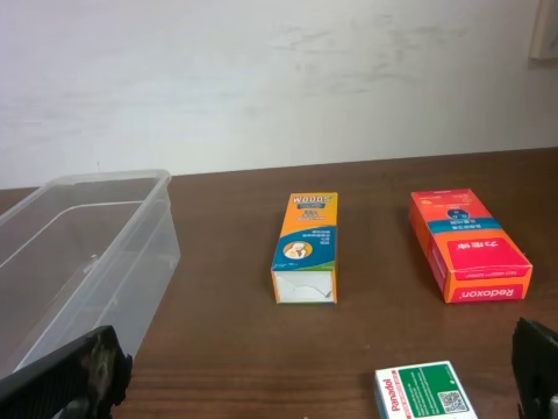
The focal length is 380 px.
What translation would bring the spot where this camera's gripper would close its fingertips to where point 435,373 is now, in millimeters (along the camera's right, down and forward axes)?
(97, 73, 146)

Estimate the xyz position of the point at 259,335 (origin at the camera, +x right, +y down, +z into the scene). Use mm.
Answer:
(-16, 107, 320)

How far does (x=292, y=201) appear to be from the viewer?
16.85 inches

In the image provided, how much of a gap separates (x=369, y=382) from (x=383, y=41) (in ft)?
1.487

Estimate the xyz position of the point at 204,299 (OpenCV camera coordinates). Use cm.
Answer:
(-7.2, 8.7, 36.9)

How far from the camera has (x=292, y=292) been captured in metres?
0.339

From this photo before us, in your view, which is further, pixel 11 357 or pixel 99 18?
pixel 99 18

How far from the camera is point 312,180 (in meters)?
0.572

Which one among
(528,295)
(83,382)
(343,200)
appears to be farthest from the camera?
(343,200)

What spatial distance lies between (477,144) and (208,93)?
43.4 cm

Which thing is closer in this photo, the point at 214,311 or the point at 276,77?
the point at 214,311

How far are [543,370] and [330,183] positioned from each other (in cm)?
49.0

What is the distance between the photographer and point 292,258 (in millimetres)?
337

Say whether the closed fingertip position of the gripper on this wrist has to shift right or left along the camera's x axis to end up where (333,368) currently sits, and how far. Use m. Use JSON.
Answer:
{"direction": "right", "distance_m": 0.036}

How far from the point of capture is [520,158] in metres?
0.558

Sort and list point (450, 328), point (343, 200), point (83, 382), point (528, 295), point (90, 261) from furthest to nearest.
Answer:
point (343, 200), point (90, 261), point (528, 295), point (450, 328), point (83, 382)

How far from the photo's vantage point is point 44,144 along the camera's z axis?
2.088 ft

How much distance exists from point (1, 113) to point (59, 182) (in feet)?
1.054

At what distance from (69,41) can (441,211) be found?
0.555 metres

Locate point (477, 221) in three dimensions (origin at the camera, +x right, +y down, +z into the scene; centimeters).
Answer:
(19.4, 1.2, 35.7)

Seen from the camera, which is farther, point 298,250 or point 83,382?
point 298,250

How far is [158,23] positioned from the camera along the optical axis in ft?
1.754

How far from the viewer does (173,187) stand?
0.606 metres

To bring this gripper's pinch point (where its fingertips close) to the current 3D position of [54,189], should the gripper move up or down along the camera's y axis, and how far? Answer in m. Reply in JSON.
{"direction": "up", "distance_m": 0.055}

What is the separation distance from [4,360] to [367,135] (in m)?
0.521

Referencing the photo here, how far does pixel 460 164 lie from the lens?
22.22 inches

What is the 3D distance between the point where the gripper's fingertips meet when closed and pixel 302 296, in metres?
0.250
